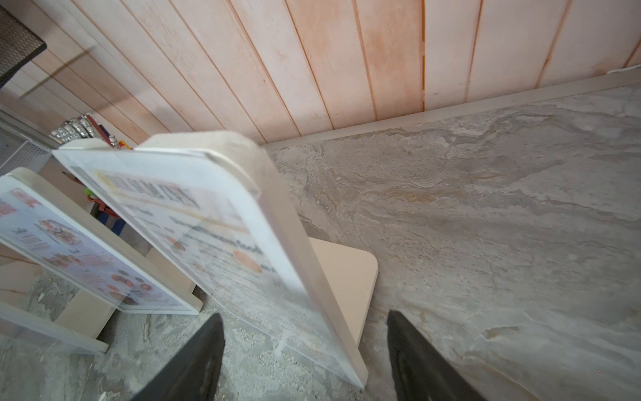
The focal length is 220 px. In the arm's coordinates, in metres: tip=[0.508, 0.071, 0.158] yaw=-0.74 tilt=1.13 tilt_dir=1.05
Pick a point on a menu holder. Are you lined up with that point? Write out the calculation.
Menu holder: pixel (197, 189)
Where the gripper would land, going straight down: (322, 330)
Gap right in the picture ≈ -0.018 m
Gap up in the picture ≈ 0.033 m
Picture right, in the arm's axes = (cos(yaw), sin(yaw)) = (cos(-0.74), sin(-0.74)) = (0.738, -0.674)
Picture up, in the arm's axes = (-sin(yaw), cos(yaw)) = (0.674, 0.738)
Move = gap right · picture right + gap up · picture up = -0.018 · (0.738, -0.674) + 0.033 · (0.674, 0.738) = (0.009, 0.036) m
Target = tip + move = (0.508, 0.071) + (0.009, 0.036) = (0.517, 0.107) m
Distance to move = √(0.009² + 0.036²) = 0.037 m
Lined up (within 0.02 m)? 0.037 ≥ 0.02, so no
